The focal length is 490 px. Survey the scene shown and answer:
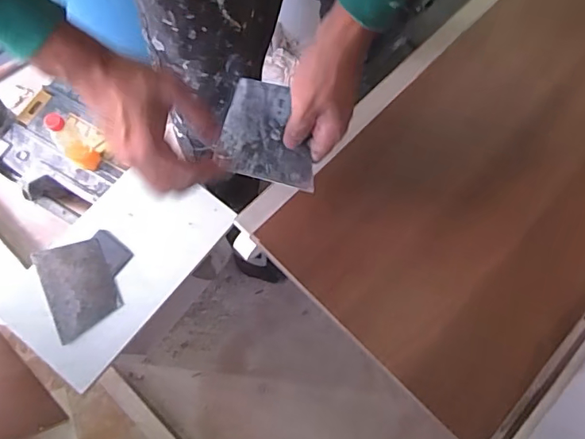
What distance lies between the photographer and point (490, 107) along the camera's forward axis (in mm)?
575

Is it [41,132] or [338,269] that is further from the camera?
[41,132]

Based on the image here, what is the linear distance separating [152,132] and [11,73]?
1.045 m

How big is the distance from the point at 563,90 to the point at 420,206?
0.235 metres

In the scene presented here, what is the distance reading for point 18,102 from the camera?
1231 mm

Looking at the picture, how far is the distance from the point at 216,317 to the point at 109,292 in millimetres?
333

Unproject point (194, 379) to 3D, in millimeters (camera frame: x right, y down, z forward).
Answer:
(-193, 317, 1009)

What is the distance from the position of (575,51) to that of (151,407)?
3.103 ft

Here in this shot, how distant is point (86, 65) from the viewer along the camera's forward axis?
1.304 ft

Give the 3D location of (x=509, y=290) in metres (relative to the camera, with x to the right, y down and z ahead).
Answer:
(0.220, 0.071, 0.487)

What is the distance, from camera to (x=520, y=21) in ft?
2.001

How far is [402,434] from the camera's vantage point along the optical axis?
0.984m

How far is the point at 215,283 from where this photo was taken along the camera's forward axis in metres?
1.085

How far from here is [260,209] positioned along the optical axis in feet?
1.755

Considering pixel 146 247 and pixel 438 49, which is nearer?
pixel 438 49

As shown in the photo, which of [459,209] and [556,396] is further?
[556,396]

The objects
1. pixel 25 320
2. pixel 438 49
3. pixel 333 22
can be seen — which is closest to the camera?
pixel 333 22

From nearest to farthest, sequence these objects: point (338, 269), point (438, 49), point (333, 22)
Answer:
1. point (333, 22)
2. point (338, 269)
3. point (438, 49)

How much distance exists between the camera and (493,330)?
0.477 metres

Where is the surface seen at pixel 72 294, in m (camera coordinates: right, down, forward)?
(-0.325, 0.109, 0.752)

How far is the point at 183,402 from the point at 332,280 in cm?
61.8

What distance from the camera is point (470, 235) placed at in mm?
526

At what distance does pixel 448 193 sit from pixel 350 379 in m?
0.571
